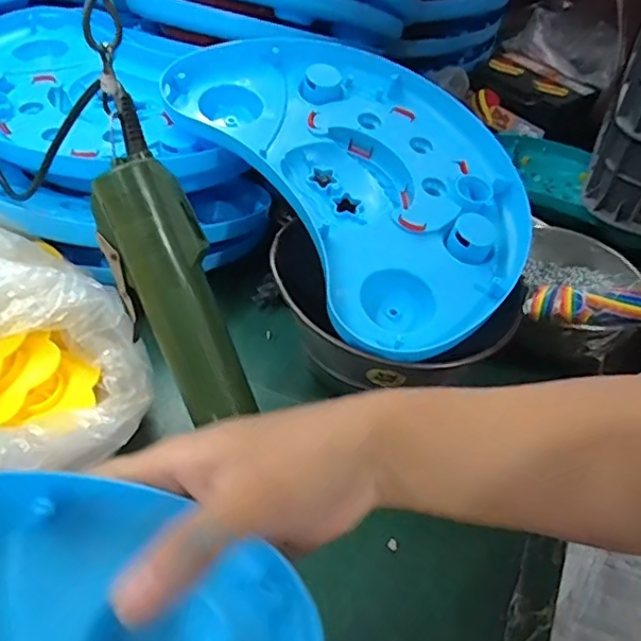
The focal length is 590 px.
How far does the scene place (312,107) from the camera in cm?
52.1

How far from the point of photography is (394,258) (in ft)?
1.481

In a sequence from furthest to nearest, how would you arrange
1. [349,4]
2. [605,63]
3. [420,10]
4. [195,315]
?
[605,63]
[420,10]
[349,4]
[195,315]

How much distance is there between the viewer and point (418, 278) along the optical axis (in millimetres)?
445

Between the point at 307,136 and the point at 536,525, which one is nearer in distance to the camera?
the point at 536,525

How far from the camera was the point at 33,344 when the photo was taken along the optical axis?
0.413m

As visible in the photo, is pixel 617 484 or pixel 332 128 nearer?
pixel 617 484

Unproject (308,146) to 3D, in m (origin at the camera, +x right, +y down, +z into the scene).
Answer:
(-0.010, -0.147, 0.503)

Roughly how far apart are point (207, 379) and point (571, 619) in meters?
0.492

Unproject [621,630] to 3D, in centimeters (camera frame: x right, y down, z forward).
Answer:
(29.6, 30.5, 58.4)

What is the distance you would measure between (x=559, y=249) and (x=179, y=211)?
0.404m

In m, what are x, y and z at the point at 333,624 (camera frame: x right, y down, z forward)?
(0.008, 0.181, 0.353)

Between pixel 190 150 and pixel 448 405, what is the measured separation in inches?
13.15

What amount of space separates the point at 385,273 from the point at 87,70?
1.229 ft

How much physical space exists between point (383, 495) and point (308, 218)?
0.234 metres

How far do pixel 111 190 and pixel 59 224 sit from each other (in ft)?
0.507

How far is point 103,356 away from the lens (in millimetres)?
412

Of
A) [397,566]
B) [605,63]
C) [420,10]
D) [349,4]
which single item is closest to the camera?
[397,566]

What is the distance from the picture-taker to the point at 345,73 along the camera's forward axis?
54.0 cm

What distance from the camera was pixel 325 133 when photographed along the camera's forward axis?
511 millimetres

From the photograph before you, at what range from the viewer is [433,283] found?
0.445 metres

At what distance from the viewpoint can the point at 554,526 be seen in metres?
0.296

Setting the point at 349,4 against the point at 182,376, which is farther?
the point at 349,4
